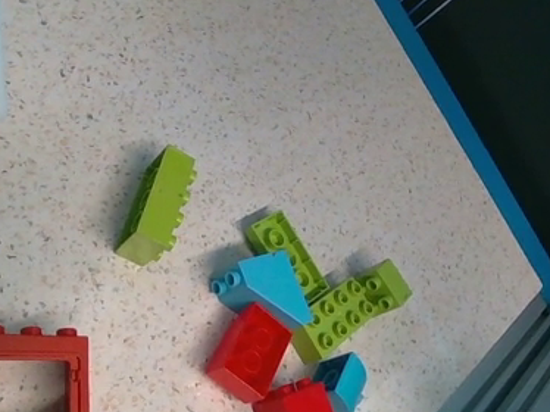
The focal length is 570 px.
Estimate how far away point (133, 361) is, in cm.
30.5
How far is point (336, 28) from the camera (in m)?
0.549
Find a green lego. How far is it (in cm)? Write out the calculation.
Location: (146, 239)
Endpoints: (138, 264), (181, 151)
Size in pixels = sqrt((181 - 138)^2 + (264 - 151)^2) = 121 px
True size: about 7.0 cm
Distance from the camera = focal length * true size / size in pixels = 570 * 7.0 / 121 = 33.0 cm
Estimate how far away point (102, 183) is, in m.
0.335
